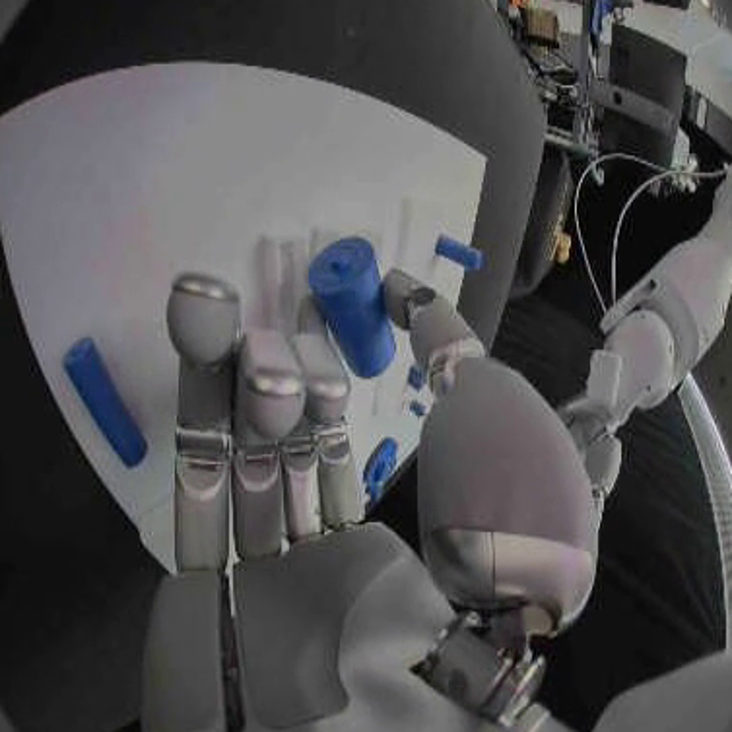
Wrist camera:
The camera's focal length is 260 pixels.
camera to pixel 402,94 distance pls
I need it in m. Answer in JSON. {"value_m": 0.142}
Estimate the distance from the camera to pixel 150,416. I need it in m. Answer in JSON. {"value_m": 0.103}
Estimate the camera's range to pixel 160,513. I need it in m. Answer in JSON. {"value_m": 0.121}
distance camera pixel 237,206
I need it in m. Answer in JSON. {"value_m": 0.102}
Identify the one closer to the camera: pixel 484,331 or pixel 400,173. Answer in JSON. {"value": "pixel 400,173"}
how far away is pixel 142,228 from the camera in this shot
I need it in m. Answer in JSON. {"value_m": 0.075}
distance pixel 237,206 and pixel 484,331
I need it in m. Answer in JSON. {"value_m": 0.546}
